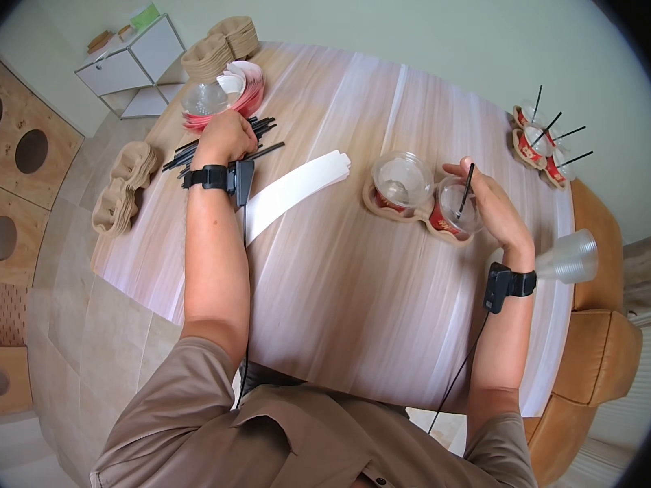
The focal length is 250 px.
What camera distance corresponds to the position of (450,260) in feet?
1.39

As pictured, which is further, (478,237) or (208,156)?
(478,237)

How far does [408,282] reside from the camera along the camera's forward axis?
416 mm

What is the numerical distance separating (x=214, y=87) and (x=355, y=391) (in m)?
0.70

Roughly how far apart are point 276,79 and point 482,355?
72.6cm

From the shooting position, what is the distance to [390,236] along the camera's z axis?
0.43m

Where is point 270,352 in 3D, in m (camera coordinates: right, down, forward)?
(-0.089, 0.181, 0.384)

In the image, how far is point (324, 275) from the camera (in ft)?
1.37

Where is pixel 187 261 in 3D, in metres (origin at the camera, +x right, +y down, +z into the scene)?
(-0.200, 0.024, 0.324)

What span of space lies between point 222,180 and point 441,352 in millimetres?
458

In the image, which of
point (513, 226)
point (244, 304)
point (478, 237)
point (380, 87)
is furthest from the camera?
point (380, 87)

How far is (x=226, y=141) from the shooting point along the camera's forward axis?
33.1cm

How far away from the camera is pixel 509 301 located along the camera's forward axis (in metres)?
0.28

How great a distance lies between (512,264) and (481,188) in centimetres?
11.3

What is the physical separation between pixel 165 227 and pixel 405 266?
1.524ft

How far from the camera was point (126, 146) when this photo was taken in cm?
39.3

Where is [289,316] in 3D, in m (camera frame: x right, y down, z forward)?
(-0.059, 0.120, 0.401)

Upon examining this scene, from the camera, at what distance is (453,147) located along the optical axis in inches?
19.12

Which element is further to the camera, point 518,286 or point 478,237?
point 478,237

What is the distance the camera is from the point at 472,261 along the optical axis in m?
0.43

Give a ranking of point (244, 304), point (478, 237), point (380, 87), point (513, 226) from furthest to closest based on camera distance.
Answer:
point (380, 87), point (478, 237), point (244, 304), point (513, 226)

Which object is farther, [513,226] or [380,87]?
[380,87]

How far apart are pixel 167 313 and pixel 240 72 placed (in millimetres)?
520
